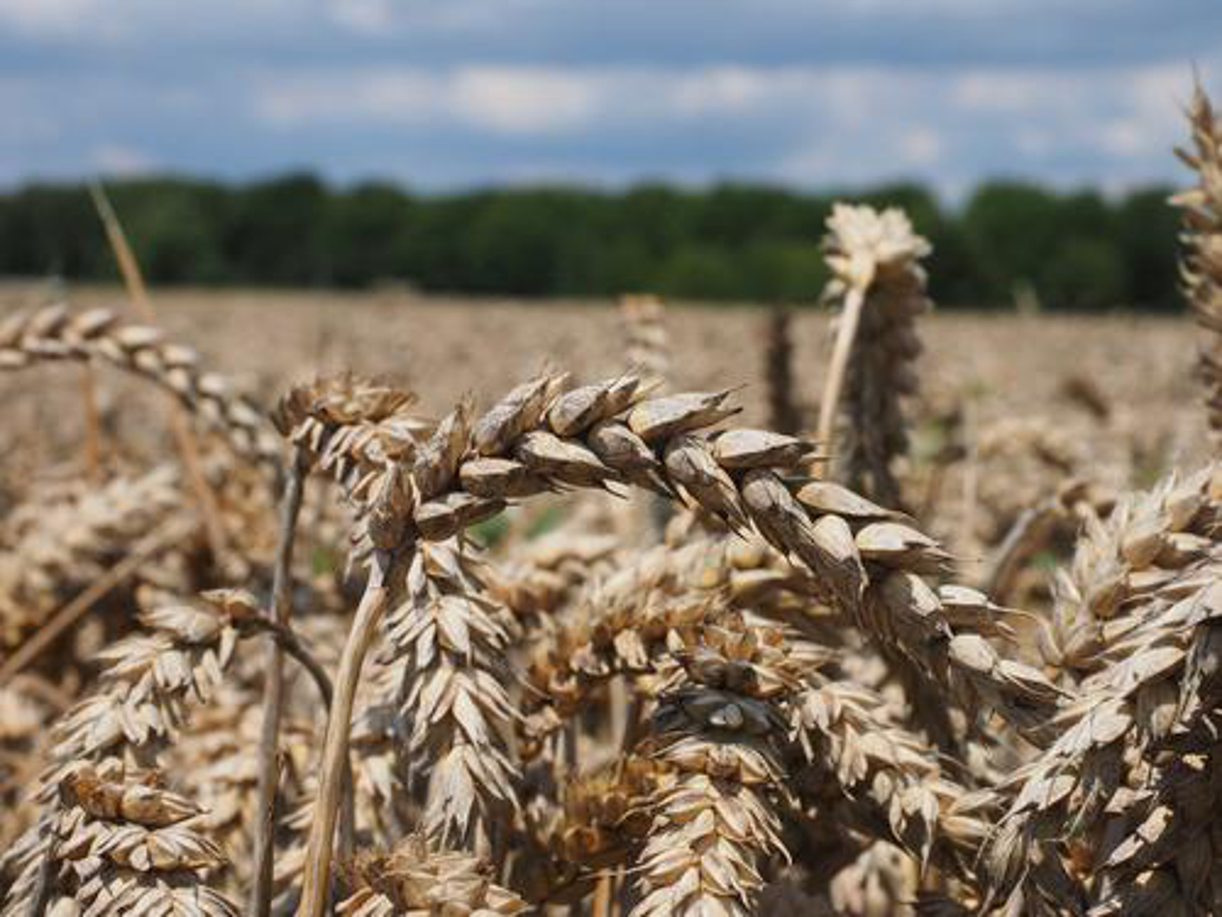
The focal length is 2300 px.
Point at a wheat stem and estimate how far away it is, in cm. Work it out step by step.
Position in the image: (177, 407)
Opposite edges: (98, 182), (221, 558)
Size in the image = sqrt((221 - 98)^2 + (558 - 182)^2) = 396 px
True size ≈ 10.0 cm
Depth = focal length * true size / size in the image = 2300 * 10.0 / 396 = 58.1 cm
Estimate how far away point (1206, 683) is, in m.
0.329
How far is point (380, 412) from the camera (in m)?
0.394
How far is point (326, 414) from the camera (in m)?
0.396
